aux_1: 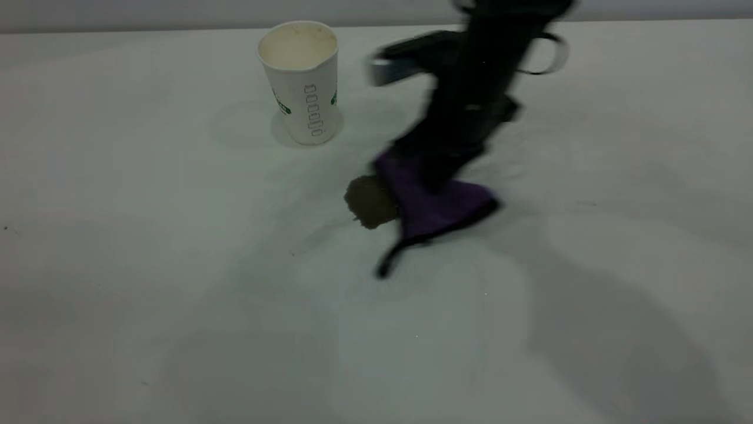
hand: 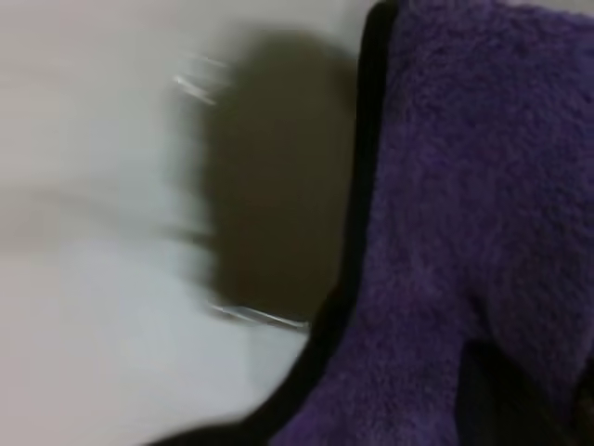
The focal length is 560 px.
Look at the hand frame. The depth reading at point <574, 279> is 113 mm.
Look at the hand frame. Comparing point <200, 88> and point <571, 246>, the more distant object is point <200, 88>.
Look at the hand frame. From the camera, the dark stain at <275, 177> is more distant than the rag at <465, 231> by 24 mm.
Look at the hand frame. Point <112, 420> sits 171 mm from the camera.
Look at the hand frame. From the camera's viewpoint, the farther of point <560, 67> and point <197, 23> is point <197, 23>.
